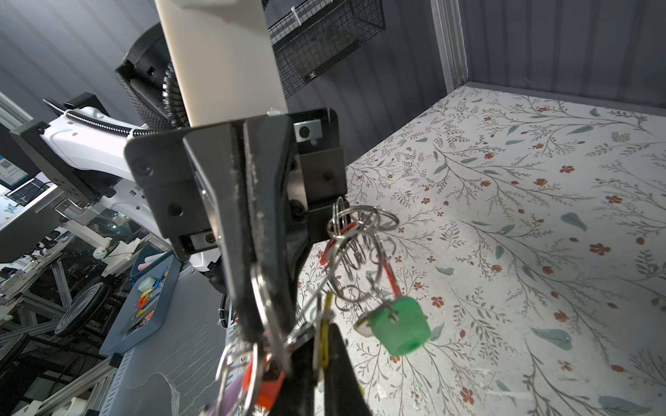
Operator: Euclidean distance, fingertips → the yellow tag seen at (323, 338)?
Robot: 1.5 centimeters.
